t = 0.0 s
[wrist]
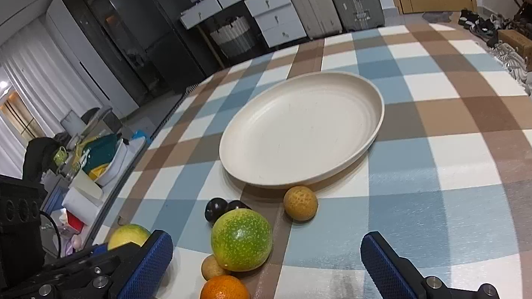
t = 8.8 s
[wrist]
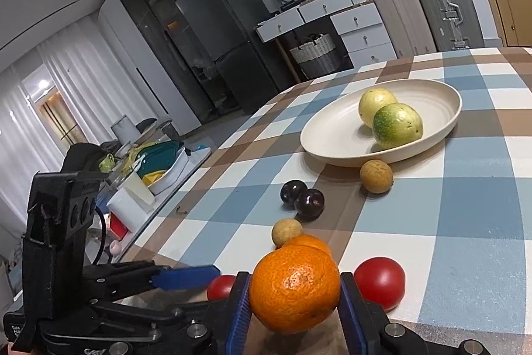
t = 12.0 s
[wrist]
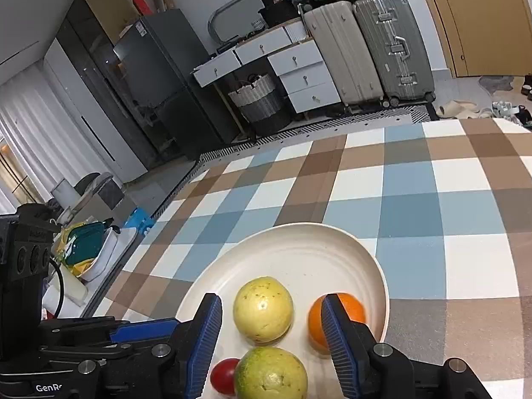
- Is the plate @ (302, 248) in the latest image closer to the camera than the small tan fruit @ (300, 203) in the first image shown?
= no
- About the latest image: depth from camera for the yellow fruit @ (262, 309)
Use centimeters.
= 18.2
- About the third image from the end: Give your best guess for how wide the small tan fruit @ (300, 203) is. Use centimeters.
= 2.8
